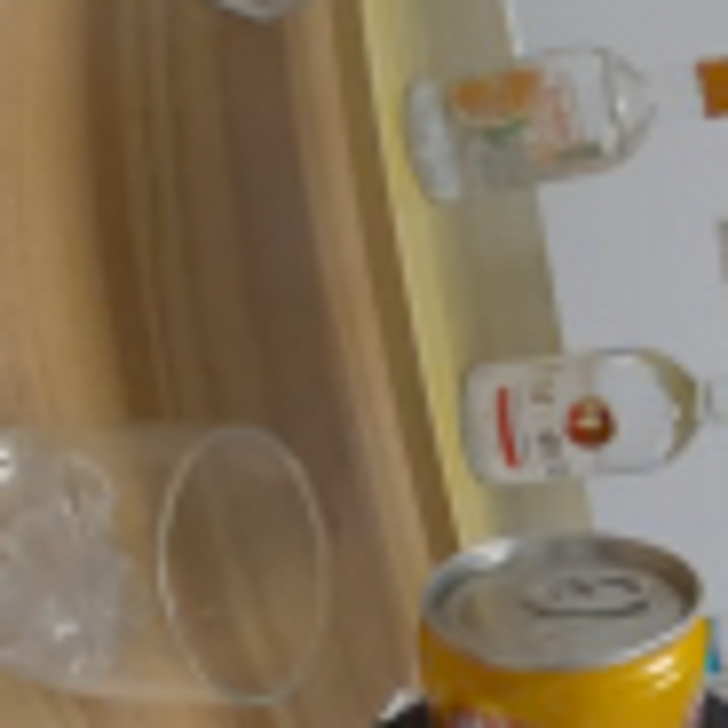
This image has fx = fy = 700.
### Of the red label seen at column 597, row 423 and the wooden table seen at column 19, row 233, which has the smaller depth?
the red label

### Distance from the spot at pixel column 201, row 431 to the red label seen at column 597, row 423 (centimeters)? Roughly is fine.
11 cm

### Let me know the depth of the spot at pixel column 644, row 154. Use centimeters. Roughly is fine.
178 cm

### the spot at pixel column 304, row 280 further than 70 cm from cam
no

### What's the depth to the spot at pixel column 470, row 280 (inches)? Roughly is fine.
9 in

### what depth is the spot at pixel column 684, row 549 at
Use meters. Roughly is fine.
1.93 m

